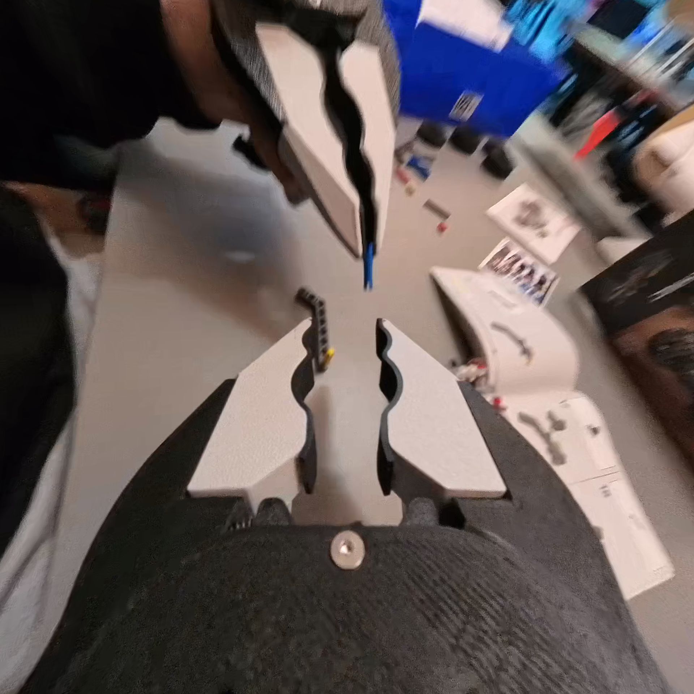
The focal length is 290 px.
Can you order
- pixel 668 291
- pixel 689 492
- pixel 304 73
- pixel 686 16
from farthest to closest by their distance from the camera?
pixel 686 16 → pixel 668 291 → pixel 689 492 → pixel 304 73

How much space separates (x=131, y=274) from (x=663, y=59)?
2323 mm

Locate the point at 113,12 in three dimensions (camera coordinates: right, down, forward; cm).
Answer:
(-11.5, -16.5, 14.4)

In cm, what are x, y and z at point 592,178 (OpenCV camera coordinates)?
(48.2, -33.2, 57.1)

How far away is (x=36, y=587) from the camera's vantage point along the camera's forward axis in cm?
14.0

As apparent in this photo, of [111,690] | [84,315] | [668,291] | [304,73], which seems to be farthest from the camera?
[668,291]

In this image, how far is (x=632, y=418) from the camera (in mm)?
266

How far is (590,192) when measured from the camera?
1.724 ft

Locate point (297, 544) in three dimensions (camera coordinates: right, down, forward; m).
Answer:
(-0.009, 0.034, 0.050)

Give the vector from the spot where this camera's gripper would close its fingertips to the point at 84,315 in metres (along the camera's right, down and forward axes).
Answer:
(-0.176, -0.007, 0.042)

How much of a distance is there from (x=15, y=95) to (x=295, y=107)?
178mm

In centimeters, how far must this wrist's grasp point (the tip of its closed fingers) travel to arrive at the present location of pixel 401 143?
36.4

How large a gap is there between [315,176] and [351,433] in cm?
14.1

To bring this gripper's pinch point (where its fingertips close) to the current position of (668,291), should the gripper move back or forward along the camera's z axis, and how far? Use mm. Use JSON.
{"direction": "forward", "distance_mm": 114}

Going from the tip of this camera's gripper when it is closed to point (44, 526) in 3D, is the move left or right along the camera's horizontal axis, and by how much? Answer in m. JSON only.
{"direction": "left", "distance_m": 0.156}

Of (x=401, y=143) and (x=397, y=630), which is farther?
(x=401, y=143)

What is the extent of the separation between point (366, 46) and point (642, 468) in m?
0.354

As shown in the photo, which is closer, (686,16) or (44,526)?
(44,526)

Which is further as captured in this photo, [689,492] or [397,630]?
[689,492]

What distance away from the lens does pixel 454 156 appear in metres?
0.425

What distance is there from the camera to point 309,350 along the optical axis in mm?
125

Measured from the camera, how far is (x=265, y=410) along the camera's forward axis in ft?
0.268

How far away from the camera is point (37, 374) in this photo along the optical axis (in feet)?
0.515

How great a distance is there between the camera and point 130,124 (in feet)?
0.614

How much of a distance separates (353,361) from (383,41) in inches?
6.96

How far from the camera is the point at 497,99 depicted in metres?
0.456
